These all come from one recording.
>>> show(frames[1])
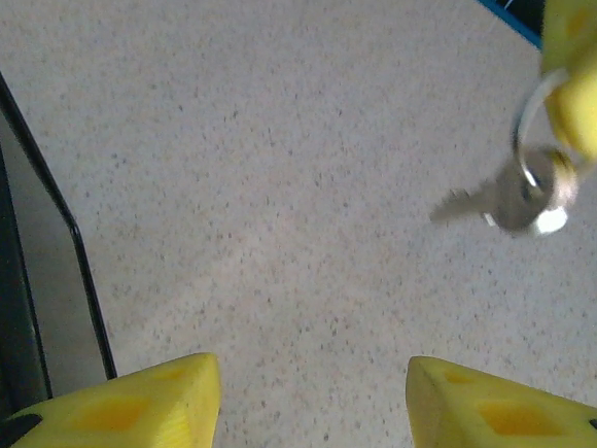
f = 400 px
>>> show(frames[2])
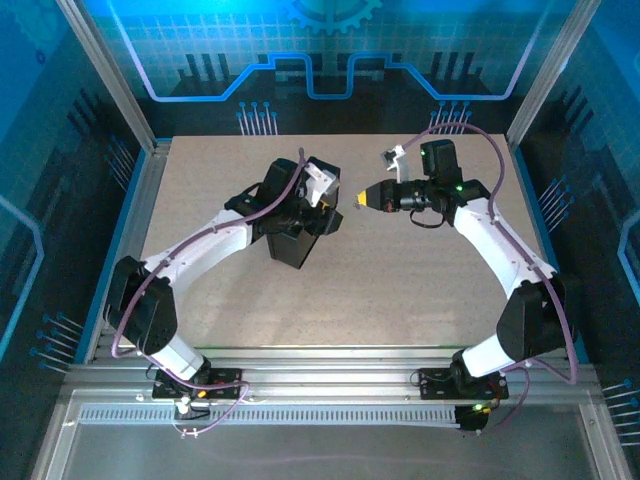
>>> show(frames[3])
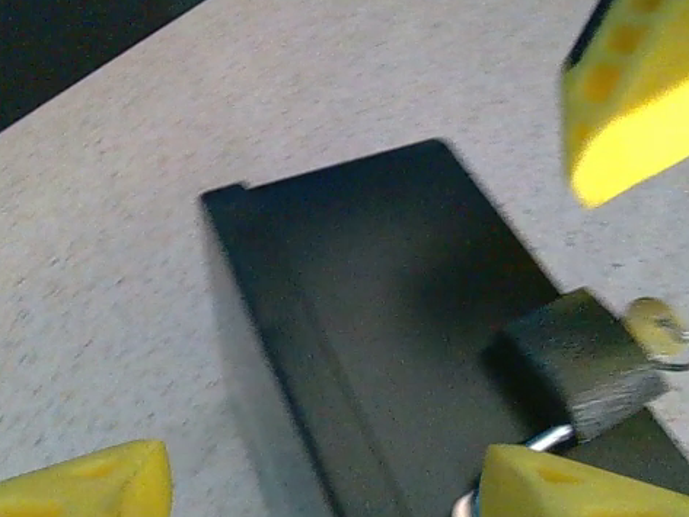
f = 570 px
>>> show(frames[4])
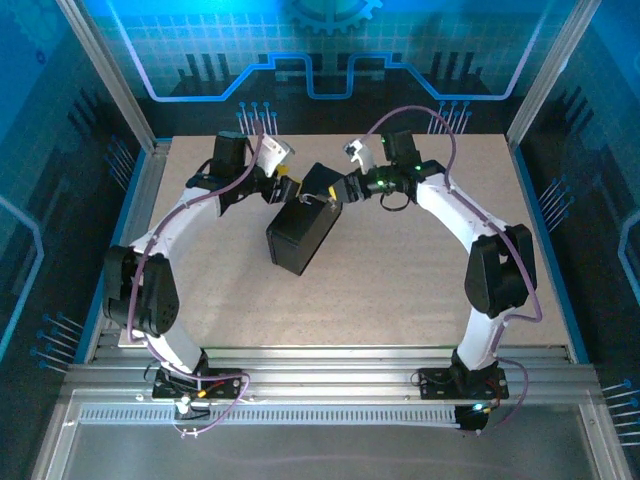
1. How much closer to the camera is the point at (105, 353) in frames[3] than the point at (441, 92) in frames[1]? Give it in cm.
12.1 centimeters
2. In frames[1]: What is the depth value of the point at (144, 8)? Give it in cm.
about 39.1 centimeters
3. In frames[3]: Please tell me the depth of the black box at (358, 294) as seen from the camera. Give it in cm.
about 15.3 centimeters
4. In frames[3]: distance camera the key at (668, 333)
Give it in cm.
about 14.9 centimeters
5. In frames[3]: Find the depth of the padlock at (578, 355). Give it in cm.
about 13.5 centimeters
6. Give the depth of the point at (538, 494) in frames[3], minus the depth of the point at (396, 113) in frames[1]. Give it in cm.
-34.0 centimeters
